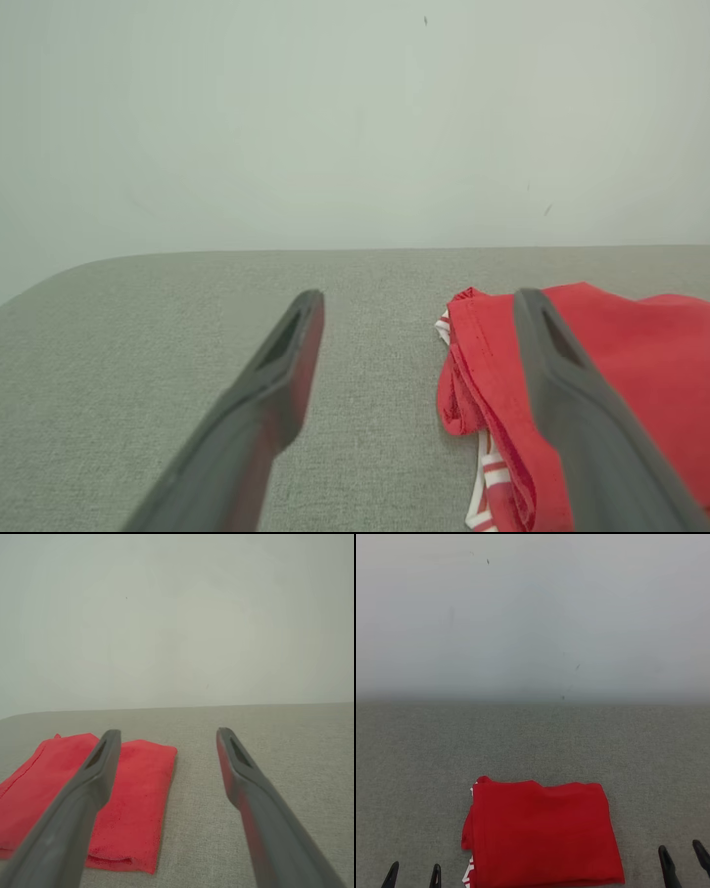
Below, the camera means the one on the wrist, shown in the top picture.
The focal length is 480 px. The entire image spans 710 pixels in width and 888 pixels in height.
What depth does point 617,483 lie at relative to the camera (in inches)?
2.53

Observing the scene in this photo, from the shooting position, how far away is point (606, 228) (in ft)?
2.208

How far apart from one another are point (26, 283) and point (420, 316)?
68.3cm

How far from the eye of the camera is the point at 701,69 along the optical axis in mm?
582

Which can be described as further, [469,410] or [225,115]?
[225,115]

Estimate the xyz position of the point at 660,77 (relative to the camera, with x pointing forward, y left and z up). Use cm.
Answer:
(59.0, -40.4, 25.3)

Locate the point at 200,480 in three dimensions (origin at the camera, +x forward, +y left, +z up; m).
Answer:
(0.066, 0.021, -0.030)

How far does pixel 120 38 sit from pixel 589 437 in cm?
72.0

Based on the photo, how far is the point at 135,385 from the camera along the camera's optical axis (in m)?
0.329

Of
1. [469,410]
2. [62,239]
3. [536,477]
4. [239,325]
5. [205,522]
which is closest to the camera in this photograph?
[205,522]

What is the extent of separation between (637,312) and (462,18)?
45.7cm

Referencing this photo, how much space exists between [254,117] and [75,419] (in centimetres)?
45.7

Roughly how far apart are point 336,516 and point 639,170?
63.7 centimetres

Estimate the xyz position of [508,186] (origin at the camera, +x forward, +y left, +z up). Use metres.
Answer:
(0.662, -0.217, 0.115)

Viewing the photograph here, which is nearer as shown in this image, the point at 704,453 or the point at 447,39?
the point at 704,453

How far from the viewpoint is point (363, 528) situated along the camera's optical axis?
223 mm

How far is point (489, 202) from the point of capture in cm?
67.2

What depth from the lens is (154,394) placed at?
318 mm

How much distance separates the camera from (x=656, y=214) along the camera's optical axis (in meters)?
0.660

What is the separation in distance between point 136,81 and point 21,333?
0.374 meters

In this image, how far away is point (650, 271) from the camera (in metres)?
0.435

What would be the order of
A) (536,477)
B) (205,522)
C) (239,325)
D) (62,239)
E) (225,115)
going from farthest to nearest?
(62,239)
(225,115)
(239,325)
(536,477)
(205,522)

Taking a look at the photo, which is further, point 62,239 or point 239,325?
point 62,239
